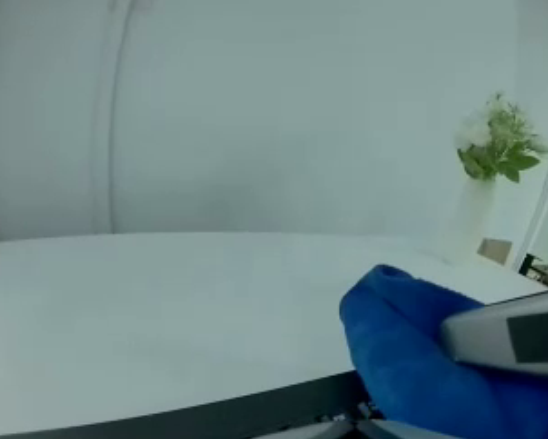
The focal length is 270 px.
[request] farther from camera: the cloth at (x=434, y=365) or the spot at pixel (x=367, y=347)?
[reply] the spot at pixel (x=367, y=347)
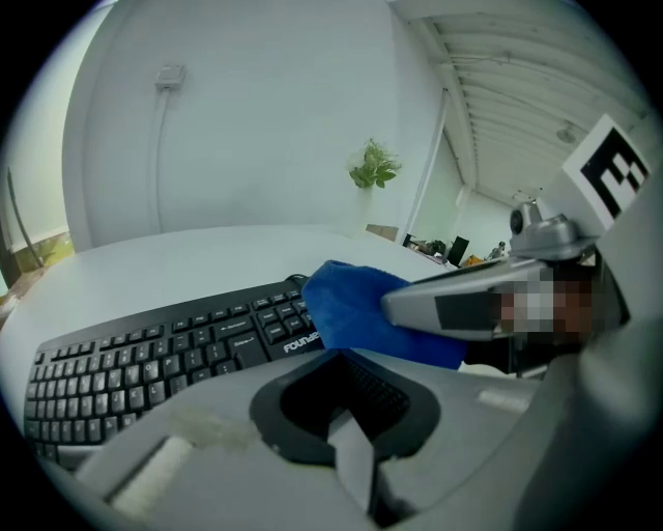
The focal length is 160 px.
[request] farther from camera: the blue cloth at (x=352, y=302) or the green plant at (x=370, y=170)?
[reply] the green plant
